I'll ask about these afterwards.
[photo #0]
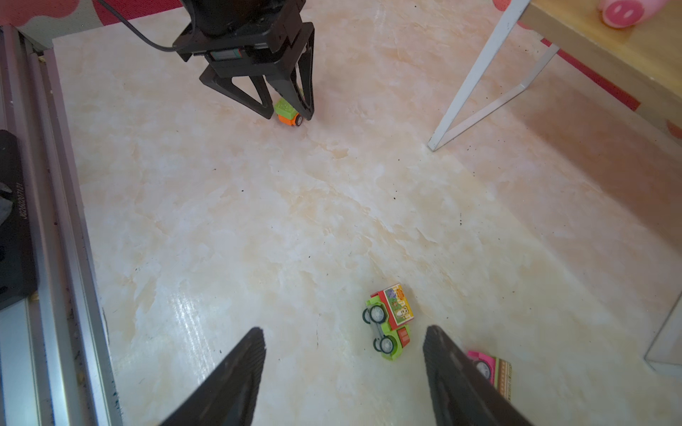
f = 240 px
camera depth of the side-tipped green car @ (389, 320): 0.200 m
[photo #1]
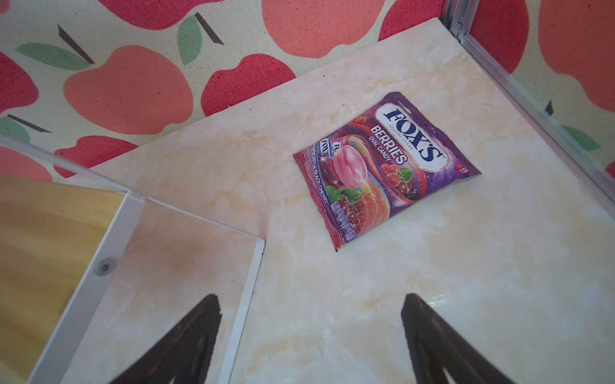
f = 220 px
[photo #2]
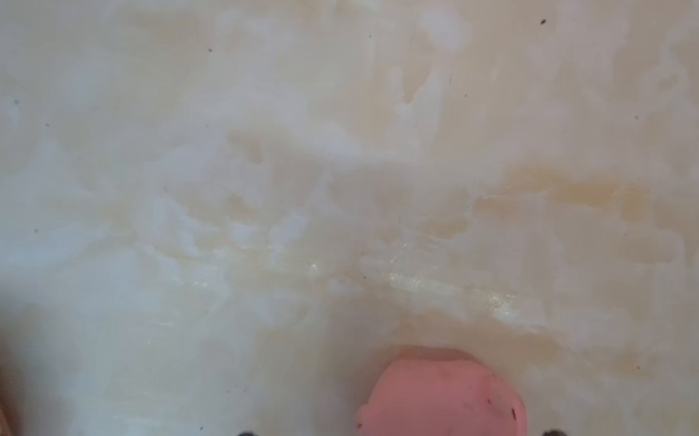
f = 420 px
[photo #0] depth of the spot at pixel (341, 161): 0.295 m
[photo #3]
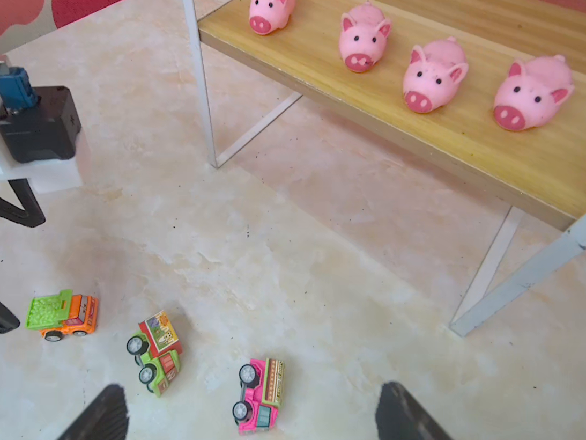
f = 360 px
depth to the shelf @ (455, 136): 0.222 m
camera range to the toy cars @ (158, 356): 0.275 m
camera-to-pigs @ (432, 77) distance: 0.215 m
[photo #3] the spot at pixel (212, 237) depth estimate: 0.363 m
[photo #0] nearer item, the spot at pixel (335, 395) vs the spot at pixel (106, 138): the spot at pixel (335, 395)
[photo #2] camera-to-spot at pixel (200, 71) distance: 0.135 m
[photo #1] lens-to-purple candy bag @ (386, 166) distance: 0.219 m
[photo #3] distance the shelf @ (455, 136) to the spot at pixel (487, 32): 0.116 m
